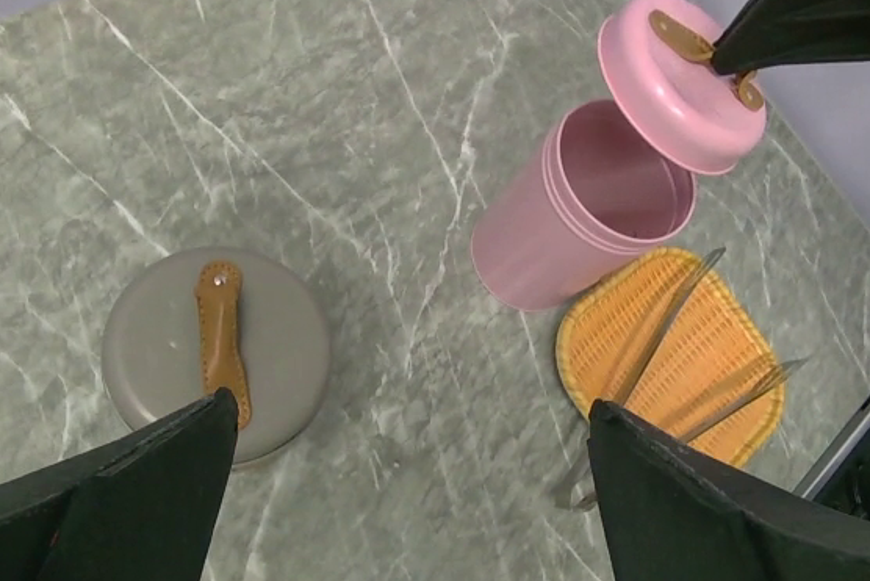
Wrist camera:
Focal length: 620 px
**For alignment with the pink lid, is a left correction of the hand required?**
No

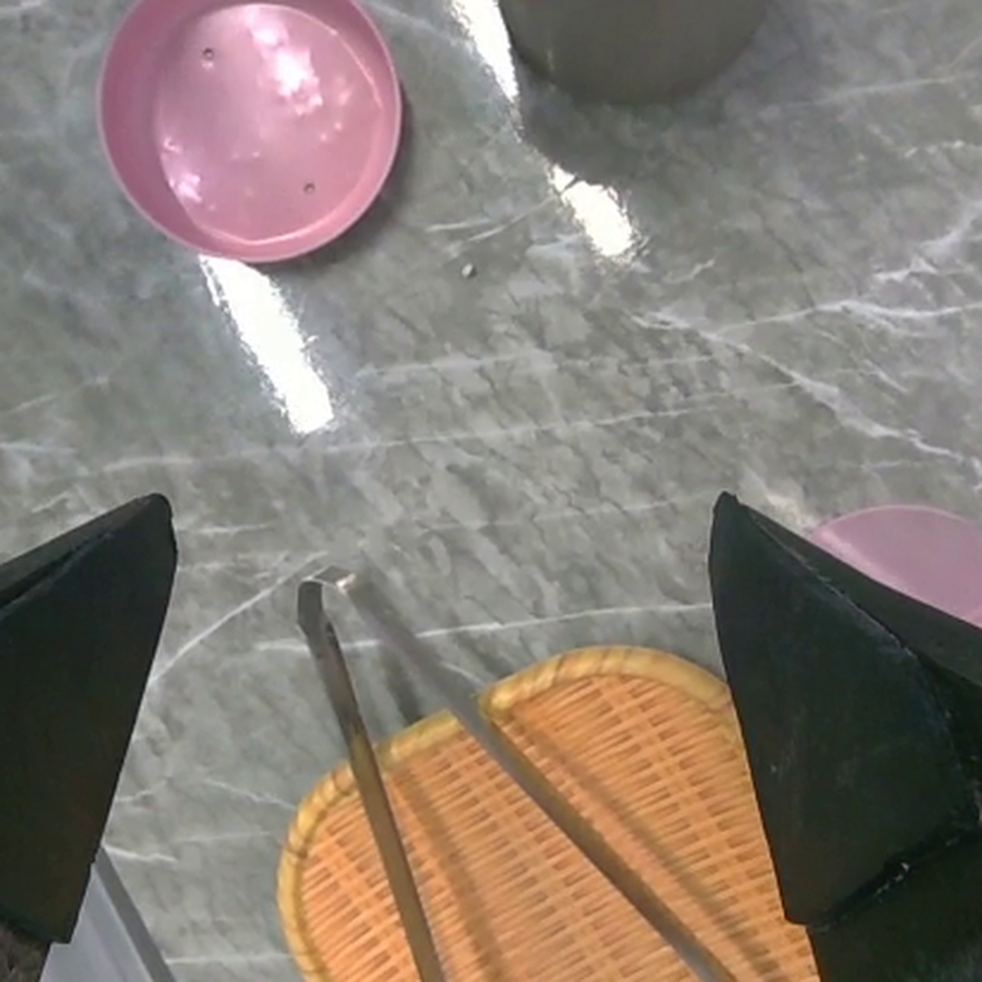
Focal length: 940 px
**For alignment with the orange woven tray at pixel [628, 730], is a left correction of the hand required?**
No

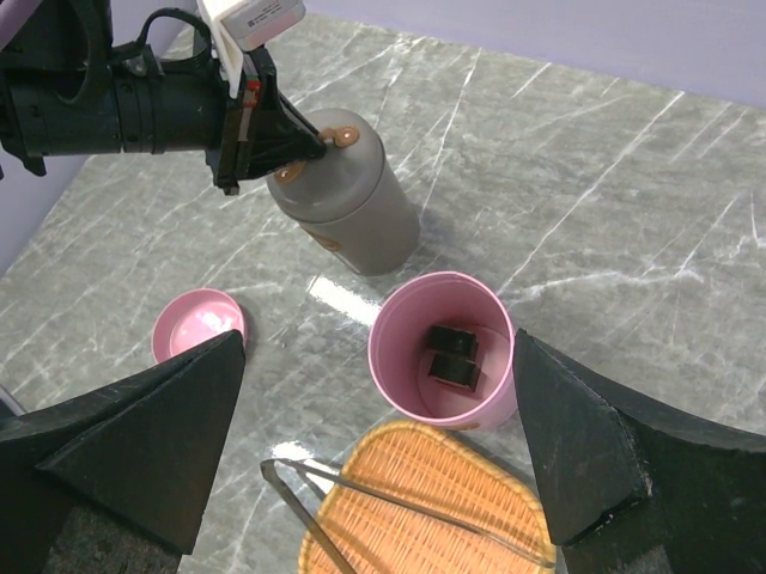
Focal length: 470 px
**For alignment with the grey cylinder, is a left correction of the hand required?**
Yes

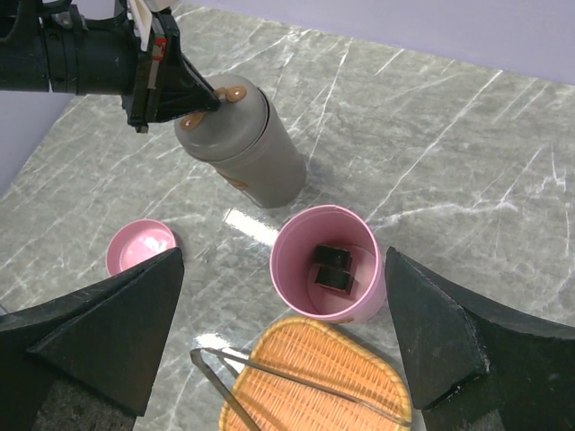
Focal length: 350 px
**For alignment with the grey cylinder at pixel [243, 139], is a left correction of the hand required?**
Yes

